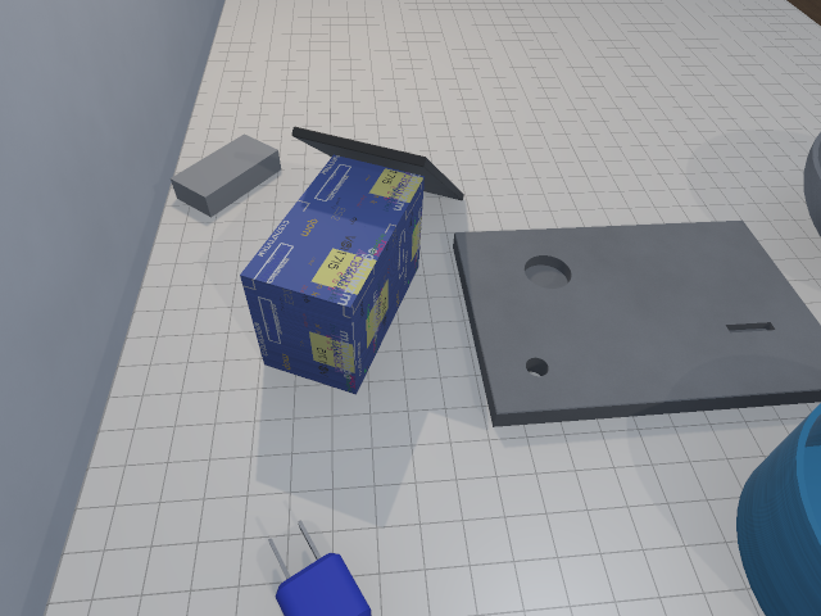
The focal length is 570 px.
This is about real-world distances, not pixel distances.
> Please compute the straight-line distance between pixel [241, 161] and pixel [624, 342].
roughly 10 inches
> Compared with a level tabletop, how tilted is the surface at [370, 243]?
roughly 0 deg
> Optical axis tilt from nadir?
roughly 41 deg
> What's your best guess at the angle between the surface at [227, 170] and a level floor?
roughly 0 deg
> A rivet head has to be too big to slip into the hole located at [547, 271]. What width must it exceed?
roughly 1 inch
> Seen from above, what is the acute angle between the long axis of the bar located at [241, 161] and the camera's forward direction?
roughly 32 deg
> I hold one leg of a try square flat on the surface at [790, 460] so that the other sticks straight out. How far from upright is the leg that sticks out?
roughly 90 deg
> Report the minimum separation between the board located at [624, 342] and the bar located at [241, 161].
roughly 5 inches
